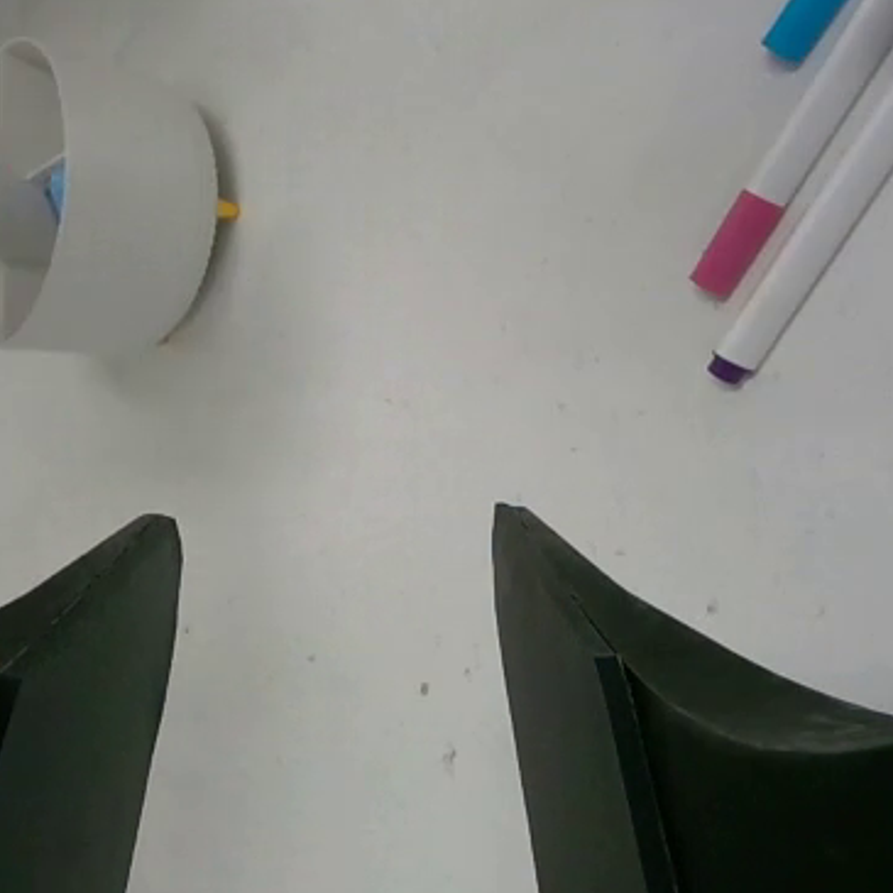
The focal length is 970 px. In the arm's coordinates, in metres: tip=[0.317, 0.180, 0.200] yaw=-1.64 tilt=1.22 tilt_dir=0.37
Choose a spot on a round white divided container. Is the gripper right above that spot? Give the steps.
Round white divided container: pixel (101, 282)
Going straight down, the gripper lands at: (837, 531)
Error right in the picture ≈ -0.300 m
Error up in the picture ≈ 0.122 m
Picture right, in the arm's axes = (cos(yaw), sin(yaw)) = (cos(-1.64), sin(-1.64)) = (-0.069, -0.998)
Picture up, in the arm's axes = (-sin(yaw), cos(yaw)) = (0.998, -0.069)
Move = error right × picture right + error up × picture up = -0.300 × (-0.069, -0.998) + 0.122 × (0.998, -0.069) = (0.142, 0.291) m
New position = tip + move = (0.317, 0.180) + (0.142, 0.291) = (0.459, 0.471) m
Distance to move = √(0.142² + 0.291²) = 0.324 m
Lined up (within 0.02 m)? 0.324 ≥ 0.02, so no
